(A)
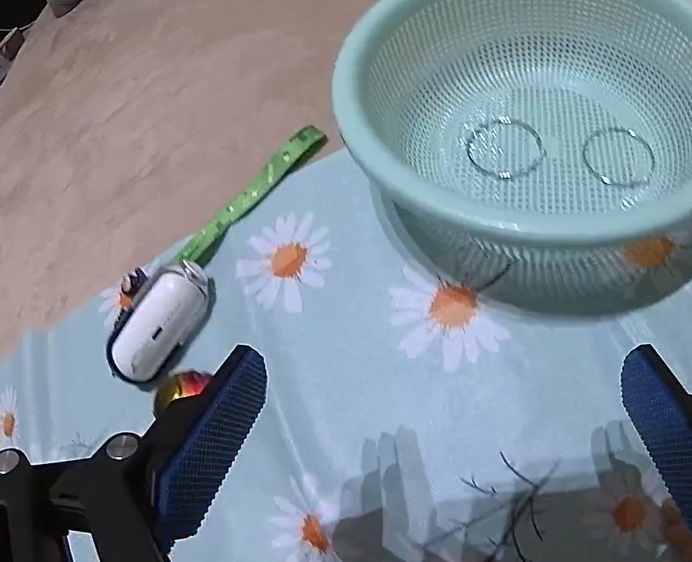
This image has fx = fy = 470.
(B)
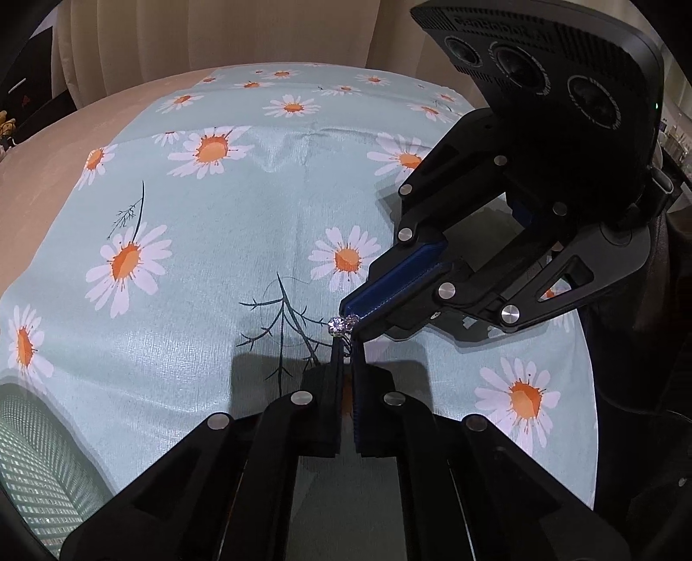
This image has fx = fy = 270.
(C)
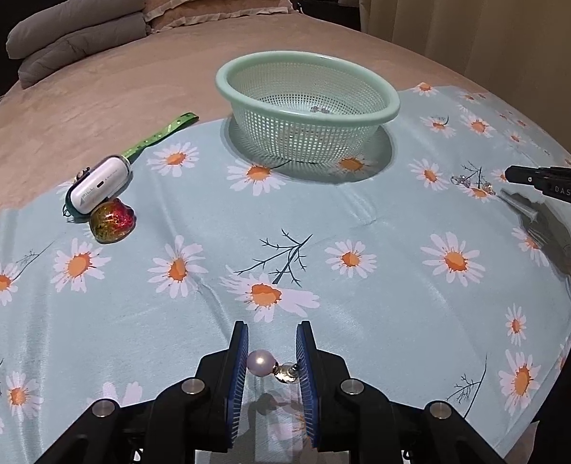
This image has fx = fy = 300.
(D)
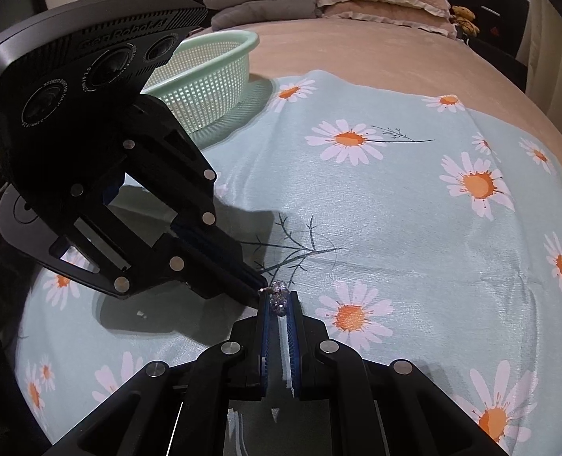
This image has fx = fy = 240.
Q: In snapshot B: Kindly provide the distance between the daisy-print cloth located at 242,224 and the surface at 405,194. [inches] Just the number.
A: 3.6
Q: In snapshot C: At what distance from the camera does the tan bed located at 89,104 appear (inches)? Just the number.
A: 18.0
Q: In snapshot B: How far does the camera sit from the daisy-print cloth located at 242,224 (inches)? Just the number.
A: 5.5
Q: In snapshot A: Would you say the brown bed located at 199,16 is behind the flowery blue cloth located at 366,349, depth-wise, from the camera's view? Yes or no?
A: yes
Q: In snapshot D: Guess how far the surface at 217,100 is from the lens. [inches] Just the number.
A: 8.3
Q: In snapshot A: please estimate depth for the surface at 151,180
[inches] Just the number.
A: 14.0
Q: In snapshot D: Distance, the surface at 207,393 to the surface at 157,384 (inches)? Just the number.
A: 0.6
